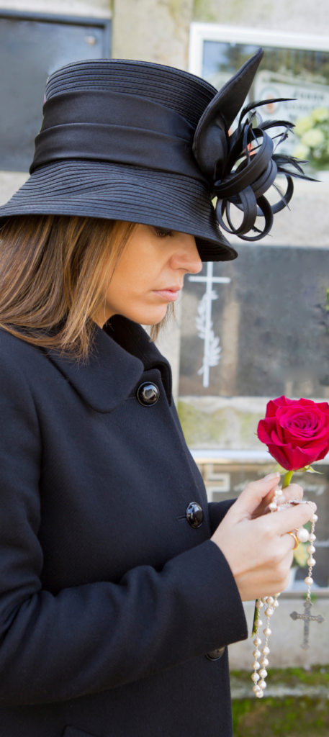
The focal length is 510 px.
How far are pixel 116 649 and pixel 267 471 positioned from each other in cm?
228

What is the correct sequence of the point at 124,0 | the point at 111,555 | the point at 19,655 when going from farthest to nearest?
the point at 124,0 → the point at 111,555 → the point at 19,655

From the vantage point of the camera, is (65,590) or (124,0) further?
(124,0)

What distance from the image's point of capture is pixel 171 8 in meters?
2.57

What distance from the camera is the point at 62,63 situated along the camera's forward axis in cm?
266

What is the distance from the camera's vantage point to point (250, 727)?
2.67 meters

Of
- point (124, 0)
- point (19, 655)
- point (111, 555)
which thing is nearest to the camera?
point (19, 655)

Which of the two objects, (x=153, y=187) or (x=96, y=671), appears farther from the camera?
(x=153, y=187)

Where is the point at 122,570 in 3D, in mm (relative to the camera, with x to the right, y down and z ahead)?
(-80, 382, 967)

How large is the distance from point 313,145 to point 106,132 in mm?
2156

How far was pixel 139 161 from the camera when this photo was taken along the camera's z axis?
1062mm

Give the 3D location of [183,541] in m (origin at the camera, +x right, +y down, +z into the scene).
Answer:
(0.04, 0.35, 1.05)

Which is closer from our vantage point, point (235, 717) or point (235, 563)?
point (235, 563)

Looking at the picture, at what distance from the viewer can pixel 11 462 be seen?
828mm

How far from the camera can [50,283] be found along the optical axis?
108 centimetres

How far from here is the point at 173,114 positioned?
3.62ft

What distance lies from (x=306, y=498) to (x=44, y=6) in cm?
300

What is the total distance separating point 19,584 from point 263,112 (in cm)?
277

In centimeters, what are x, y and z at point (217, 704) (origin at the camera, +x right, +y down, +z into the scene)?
(11, 71, 108)

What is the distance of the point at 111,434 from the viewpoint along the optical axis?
40.2 inches

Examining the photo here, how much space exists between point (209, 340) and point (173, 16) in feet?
5.43

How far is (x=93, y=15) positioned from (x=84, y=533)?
271 cm

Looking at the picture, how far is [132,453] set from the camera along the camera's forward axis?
3.42 feet
